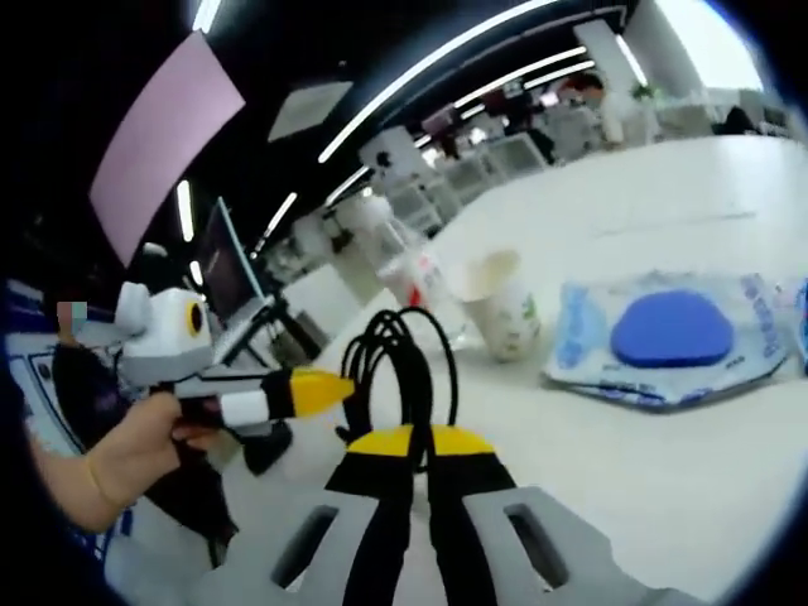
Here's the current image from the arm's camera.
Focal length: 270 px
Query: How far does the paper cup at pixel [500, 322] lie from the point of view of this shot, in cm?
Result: 20.2
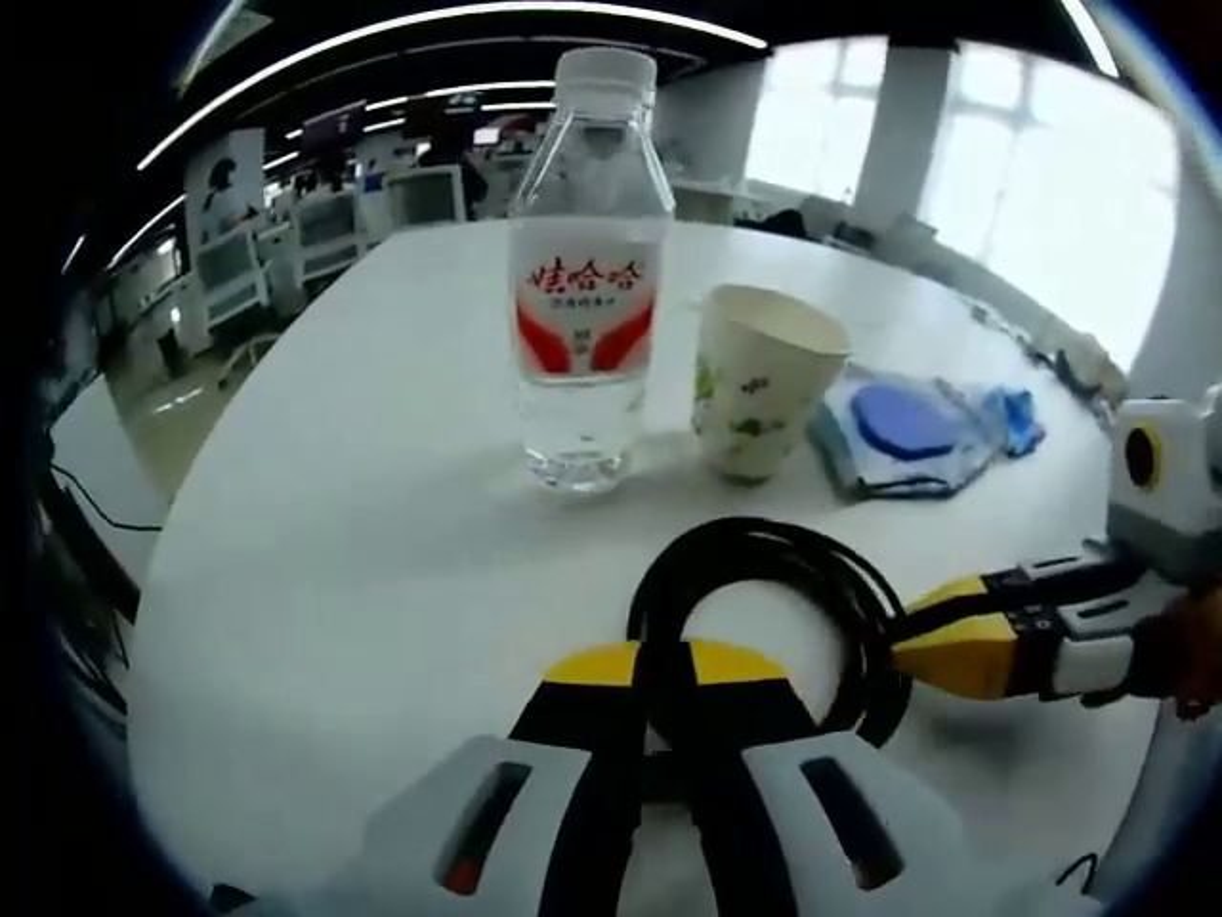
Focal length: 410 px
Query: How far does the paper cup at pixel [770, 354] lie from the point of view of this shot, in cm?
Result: 14.6
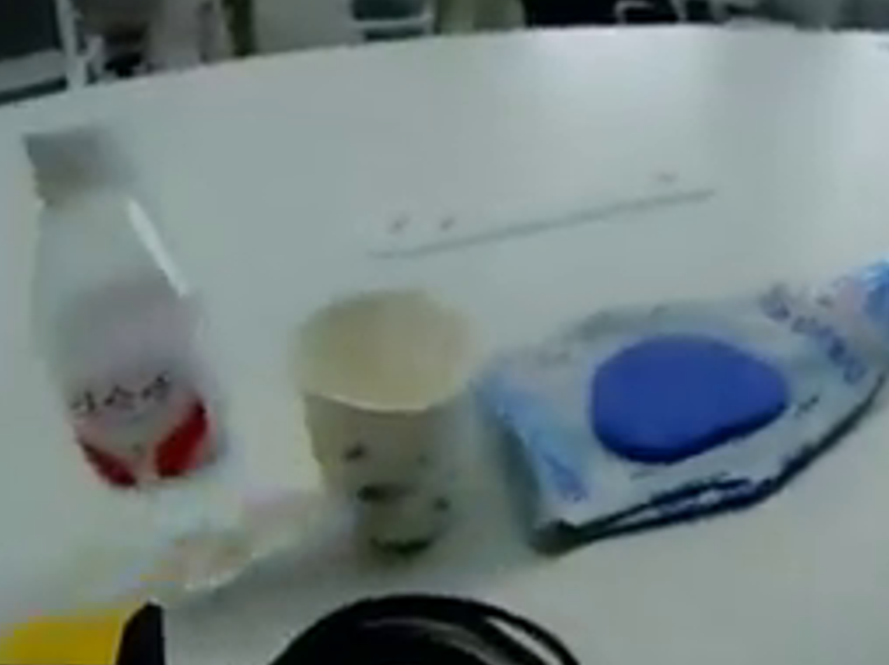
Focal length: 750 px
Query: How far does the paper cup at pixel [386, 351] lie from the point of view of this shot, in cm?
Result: 27.6
